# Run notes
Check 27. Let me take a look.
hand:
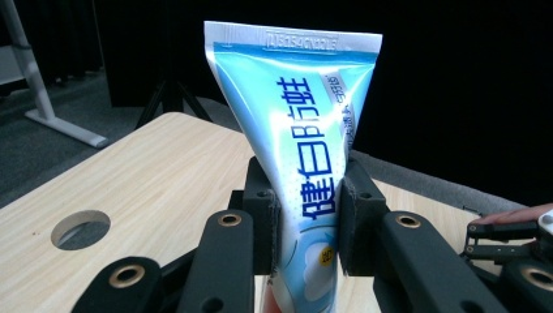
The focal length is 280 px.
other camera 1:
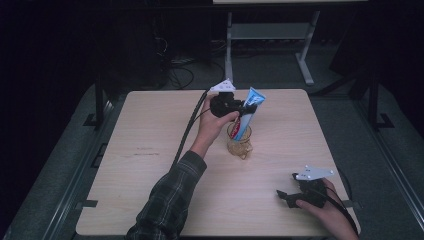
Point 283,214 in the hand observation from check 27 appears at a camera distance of 3.2 inches.
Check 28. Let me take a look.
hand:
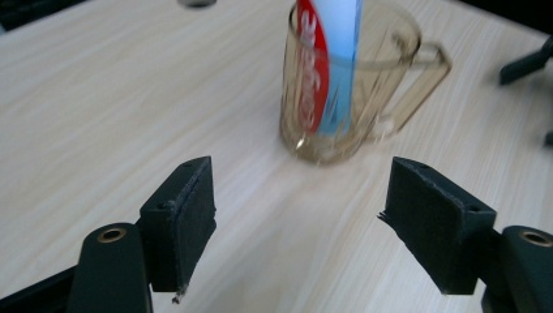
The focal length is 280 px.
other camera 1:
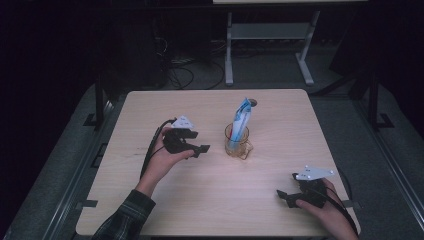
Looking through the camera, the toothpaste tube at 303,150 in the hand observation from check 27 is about 3.3 inches away.
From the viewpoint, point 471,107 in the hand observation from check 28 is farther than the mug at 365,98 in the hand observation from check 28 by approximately 4.0 inches.
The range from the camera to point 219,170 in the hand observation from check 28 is 8.6 inches.
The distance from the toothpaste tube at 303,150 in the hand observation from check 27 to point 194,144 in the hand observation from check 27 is 14.3 inches.
